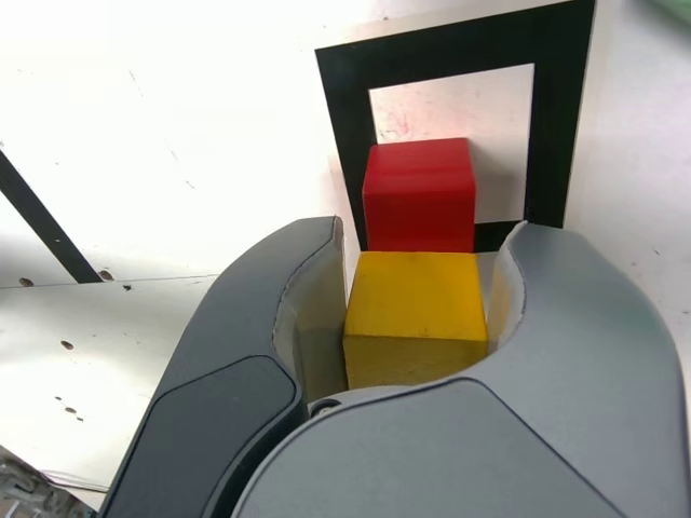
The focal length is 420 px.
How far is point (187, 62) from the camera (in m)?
0.170
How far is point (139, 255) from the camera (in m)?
0.246
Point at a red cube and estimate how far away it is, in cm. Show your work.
Position in the image: (420, 194)
Opposite edges: (363, 195), (476, 195)
Size in pixels = 476 - 363 = 113 px
True size: about 4.0 cm
Depth = focal length * true size / size in pixels = 420 * 4.0 / 113 = 14.9 cm
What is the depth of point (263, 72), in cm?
16.8
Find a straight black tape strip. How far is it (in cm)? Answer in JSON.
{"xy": [43, 221], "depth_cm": 23.9}
